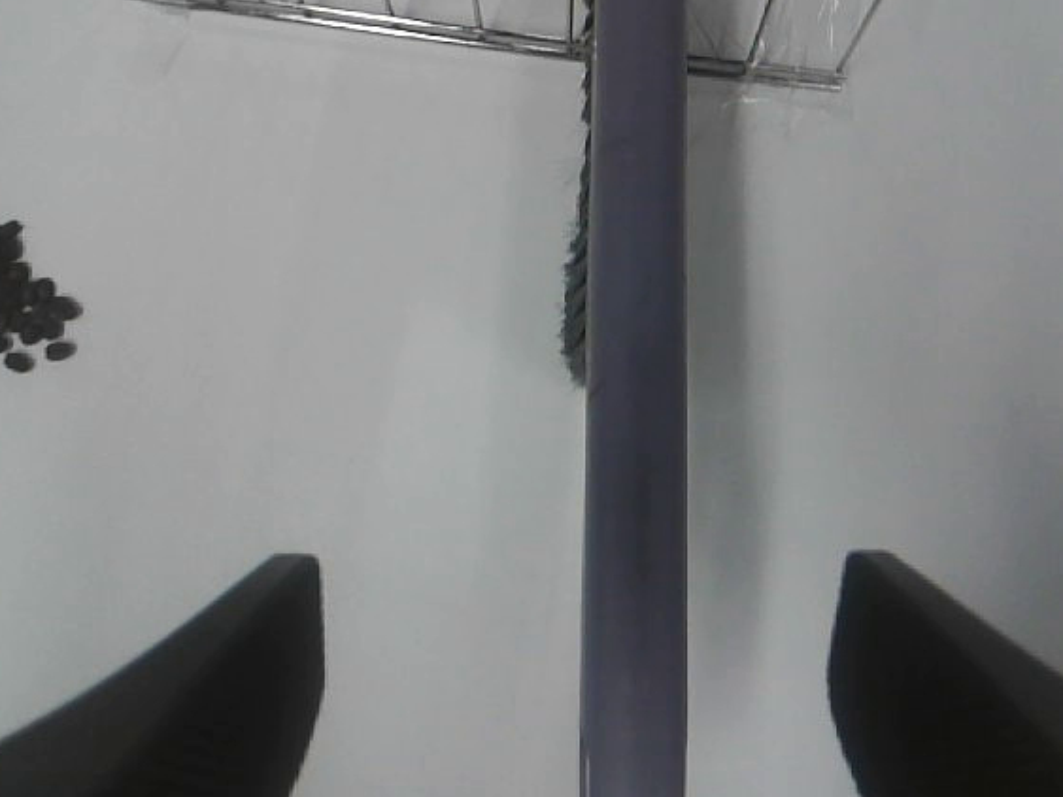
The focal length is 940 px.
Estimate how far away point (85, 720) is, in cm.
7.9
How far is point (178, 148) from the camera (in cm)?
39.2
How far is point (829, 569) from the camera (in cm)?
38.0
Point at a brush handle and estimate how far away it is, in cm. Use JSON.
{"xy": [633, 524], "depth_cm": 24.5}
